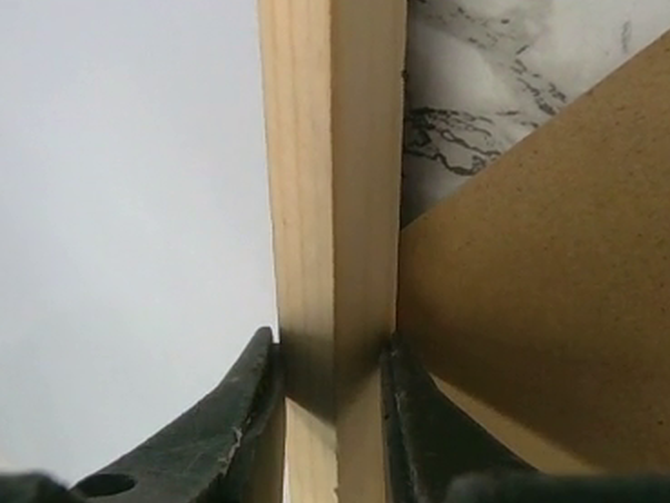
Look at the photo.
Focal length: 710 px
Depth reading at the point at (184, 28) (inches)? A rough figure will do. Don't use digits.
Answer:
Six inches
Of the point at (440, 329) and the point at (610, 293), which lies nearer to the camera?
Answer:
The point at (610, 293)
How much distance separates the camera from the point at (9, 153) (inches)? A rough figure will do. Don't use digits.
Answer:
Ten inches
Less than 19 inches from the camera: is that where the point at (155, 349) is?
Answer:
Yep
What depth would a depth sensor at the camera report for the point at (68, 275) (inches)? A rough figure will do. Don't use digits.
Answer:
Ten inches
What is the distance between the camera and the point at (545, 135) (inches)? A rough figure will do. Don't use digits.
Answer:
Five inches
